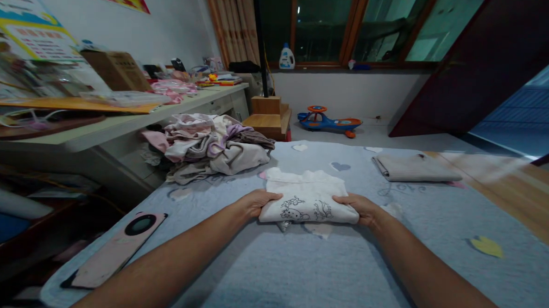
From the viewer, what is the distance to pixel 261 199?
1.111 ft

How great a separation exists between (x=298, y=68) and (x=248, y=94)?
0.952 m

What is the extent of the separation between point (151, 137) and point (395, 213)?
0.744 metres

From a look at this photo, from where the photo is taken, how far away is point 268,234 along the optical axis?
33.9 centimetres

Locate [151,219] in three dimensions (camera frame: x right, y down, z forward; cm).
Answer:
(-31.1, 22.1, 38.8)

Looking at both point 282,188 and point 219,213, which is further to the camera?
point 282,188

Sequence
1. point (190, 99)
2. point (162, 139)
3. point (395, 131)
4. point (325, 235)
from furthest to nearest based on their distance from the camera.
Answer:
point (395, 131) → point (190, 99) → point (162, 139) → point (325, 235)

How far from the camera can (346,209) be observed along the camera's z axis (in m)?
0.326

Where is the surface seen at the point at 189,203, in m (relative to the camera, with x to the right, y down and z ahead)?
(-0.244, 0.190, 0.435)

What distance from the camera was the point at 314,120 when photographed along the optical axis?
207.3 cm

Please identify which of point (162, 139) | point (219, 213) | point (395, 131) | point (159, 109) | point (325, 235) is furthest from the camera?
point (395, 131)

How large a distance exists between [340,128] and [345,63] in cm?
99.4

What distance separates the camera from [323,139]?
1908 mm

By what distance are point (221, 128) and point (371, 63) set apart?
2.241 meters

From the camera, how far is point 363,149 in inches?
24.12

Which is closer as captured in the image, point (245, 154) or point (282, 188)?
point (282, 188)

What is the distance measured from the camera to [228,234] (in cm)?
28.4

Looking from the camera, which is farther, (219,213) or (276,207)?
(276,207)

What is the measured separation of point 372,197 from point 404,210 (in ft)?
0.280

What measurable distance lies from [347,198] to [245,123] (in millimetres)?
746

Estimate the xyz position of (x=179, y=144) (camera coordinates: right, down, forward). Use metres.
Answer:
(-0.271, -0.037, 0.433)

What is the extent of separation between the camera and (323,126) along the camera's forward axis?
6.145ft

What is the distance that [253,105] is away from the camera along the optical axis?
3.149 feet
